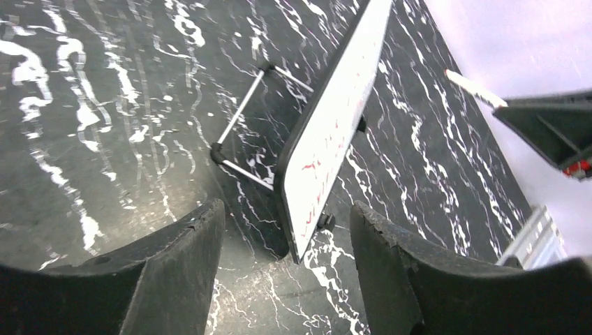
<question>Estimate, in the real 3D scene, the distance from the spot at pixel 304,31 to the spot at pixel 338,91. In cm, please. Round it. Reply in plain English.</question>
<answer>Looks like 29 cm.</answer>
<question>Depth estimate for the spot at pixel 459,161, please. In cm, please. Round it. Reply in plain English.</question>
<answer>Somewhere near 56 cm.</answer>
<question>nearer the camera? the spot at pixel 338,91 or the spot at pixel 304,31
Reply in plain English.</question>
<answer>Going with the spot at pixel 338,91.</answer>
